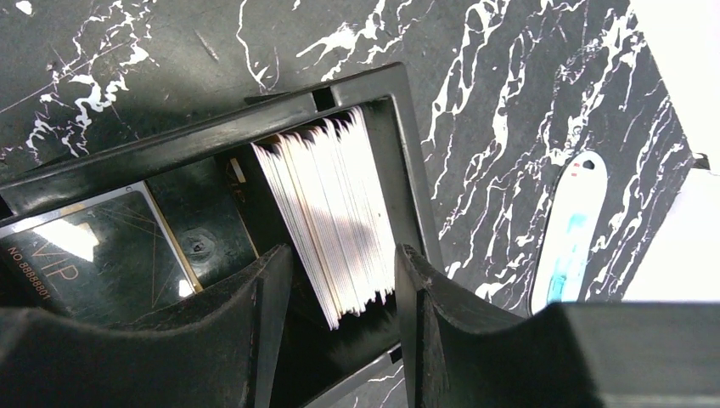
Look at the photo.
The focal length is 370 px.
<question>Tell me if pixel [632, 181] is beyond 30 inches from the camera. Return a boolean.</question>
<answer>false</answer>
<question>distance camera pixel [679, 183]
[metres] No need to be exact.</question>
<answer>0.45 metres or so.</answer>
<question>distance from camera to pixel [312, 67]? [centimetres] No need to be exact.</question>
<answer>Somewhere near 19 centimetres.</answer>
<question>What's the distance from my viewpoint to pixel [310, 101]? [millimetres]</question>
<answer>It's 117 millimetres away.</answer>
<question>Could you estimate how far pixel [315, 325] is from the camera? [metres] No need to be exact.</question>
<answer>The camera is 0.18 metres from pixel [315, 325].</answer>
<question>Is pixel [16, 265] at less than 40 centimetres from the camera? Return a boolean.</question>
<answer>true</answer>
